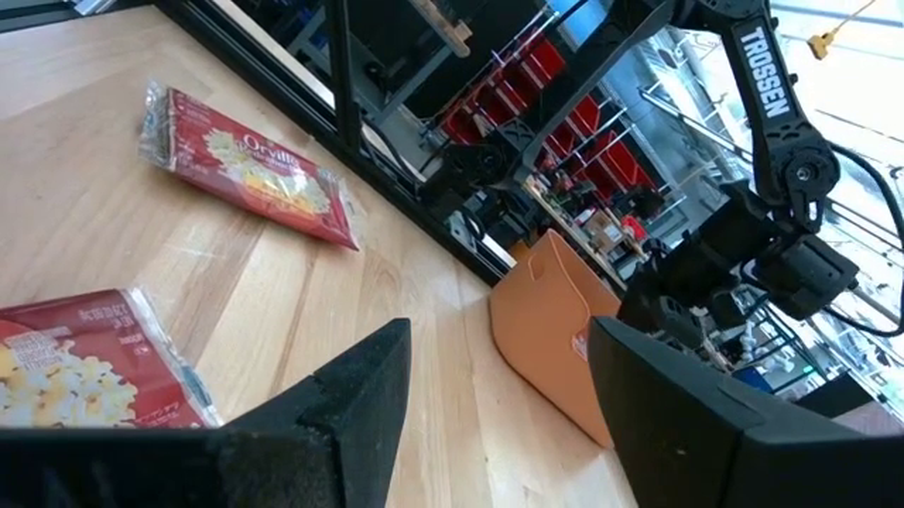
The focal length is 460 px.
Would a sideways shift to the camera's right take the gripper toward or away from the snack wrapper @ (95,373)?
Away from.

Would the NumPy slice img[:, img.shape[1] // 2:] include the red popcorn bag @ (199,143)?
No.

